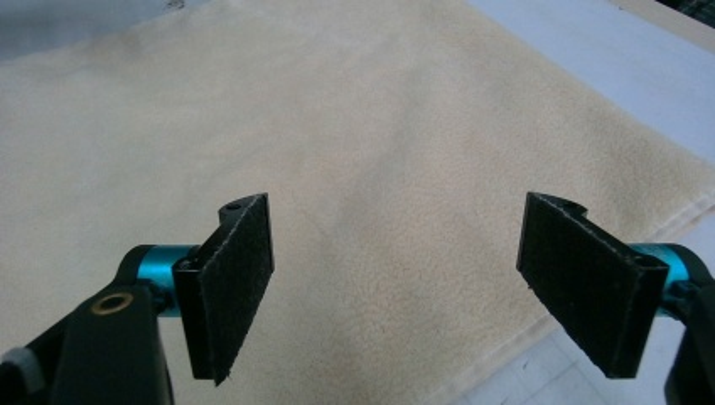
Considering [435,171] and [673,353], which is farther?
[435,171]

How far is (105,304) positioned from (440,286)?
0.466ft

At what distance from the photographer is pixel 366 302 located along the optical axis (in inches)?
6.75

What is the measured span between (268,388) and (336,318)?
40 millimetres

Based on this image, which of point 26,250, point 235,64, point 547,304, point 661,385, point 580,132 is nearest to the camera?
point 547,304

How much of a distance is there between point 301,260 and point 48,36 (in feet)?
1.053

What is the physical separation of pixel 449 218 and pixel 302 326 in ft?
0.308

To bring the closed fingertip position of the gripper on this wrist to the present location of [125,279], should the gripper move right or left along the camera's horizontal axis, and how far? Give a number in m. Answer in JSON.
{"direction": "left", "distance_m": 0.056}

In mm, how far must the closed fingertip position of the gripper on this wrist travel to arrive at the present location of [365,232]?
82

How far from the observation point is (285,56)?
11.29 inches

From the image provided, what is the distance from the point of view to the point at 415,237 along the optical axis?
0.191 m

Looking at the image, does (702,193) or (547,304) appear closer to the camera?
(547,304)

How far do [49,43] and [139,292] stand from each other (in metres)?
0.360

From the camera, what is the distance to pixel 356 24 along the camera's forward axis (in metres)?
0.311

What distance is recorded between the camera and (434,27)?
30.6 centimetres

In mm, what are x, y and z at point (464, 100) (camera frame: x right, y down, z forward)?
(74, -70, 252)

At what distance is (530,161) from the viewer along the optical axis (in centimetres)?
22.0

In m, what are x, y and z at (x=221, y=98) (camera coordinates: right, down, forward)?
(-0.096, -0.073, 0.259)

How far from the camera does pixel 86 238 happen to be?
19.5 cm

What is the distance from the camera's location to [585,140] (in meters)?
0.229

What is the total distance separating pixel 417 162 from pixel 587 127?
11.7cm

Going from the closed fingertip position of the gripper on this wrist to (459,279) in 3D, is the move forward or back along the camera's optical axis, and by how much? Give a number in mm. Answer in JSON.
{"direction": "forward", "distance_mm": 65}

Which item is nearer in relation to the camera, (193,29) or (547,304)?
(547,304)

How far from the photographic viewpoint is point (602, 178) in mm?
212

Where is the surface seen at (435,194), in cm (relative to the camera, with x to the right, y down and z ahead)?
(4.4, -0.4, 20.7)

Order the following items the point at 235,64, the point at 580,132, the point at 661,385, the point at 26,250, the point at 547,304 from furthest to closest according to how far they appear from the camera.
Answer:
the point at 235,64 > the point at 580,132 > the point at 26,250 > the point at 661,385 > the point at 547,304

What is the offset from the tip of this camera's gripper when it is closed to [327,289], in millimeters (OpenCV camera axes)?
(-23, 35, 64)
